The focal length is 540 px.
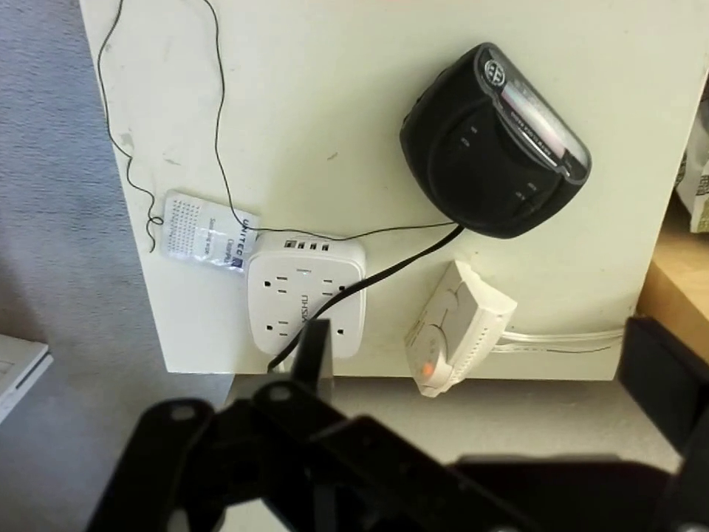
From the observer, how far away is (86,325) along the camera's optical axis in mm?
1427

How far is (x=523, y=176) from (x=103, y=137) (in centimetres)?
104.3

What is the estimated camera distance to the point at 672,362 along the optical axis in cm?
12.9

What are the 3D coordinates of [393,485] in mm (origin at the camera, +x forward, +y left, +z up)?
(82, -6, -33)

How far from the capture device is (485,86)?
1.199 feet

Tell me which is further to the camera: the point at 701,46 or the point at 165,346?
the point at 165,346

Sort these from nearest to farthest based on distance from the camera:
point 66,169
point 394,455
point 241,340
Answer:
point 394,455 → point 241,340 → point 66,169

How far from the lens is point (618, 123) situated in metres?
0.411

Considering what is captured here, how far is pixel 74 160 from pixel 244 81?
94.9 centimetres

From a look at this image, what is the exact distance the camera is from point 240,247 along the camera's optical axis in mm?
482

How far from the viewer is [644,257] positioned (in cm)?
46.6

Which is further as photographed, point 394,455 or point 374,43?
point 374,43

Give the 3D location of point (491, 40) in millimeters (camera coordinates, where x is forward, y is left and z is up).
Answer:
(387, -99, 163)

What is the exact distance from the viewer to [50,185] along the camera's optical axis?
123.5 cm

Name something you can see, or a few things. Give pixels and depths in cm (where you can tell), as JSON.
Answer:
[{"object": "black clock radio", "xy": [487, 169], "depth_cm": 38.5}, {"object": "small packet", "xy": [208, 230], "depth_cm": 47.4}, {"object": "side table", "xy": [316, 96], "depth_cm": 41.6}, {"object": "white power strip", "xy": [305, 296], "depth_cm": 45.8}, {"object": "black cord", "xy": [390, 273]}]

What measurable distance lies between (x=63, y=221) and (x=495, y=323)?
1152mm

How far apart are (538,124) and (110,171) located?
3.495 feet

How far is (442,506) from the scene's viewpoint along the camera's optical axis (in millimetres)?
75
